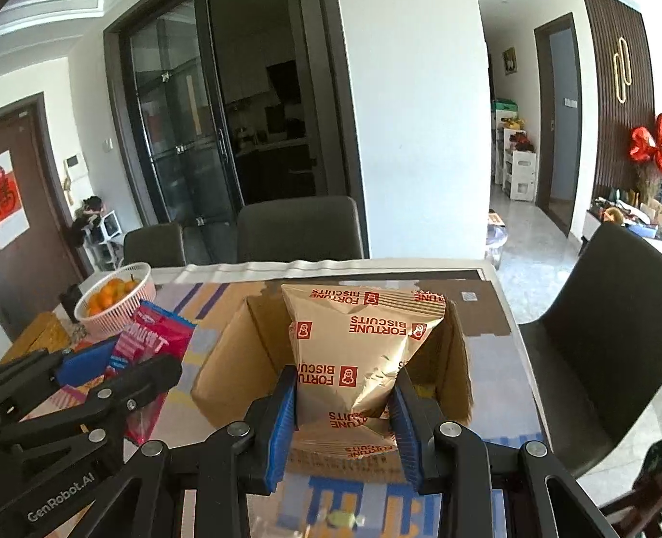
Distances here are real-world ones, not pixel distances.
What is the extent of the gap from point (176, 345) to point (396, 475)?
232mm

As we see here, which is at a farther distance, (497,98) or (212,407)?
(497,98)

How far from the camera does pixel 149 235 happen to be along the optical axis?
886mm

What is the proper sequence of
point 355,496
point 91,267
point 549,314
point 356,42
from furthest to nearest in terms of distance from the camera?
point 91,267, point 356,42, point 549,314, point 355,496

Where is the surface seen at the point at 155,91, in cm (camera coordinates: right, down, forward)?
(-110.2, -113.0, 137.4)

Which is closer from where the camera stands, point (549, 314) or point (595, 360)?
point (595, 360)

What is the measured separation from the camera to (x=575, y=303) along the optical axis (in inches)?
21.03

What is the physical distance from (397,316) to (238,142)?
4.036m

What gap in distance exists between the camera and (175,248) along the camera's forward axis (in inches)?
33.70

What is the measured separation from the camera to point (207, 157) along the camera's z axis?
5.146 feet

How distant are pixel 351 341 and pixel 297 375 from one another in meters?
0.024

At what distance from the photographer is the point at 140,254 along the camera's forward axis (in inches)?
35.39

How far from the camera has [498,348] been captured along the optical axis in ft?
1.273

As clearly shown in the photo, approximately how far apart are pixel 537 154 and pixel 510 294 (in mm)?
2094

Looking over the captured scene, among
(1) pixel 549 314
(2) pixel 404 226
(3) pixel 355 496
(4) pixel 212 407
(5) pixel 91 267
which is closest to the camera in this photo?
(4) pixel 212 407

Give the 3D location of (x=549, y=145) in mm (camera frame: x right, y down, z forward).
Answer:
(2343, -1418, 2390)

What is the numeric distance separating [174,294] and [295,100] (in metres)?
3.257

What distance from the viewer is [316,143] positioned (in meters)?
1.532

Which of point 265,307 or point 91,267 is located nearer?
point 265,307

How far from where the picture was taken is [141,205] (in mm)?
1720

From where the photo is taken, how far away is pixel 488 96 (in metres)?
0.977

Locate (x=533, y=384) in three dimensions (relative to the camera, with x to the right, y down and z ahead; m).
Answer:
(0.278, 0.153, 0.314)

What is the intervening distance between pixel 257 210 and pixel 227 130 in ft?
3.094
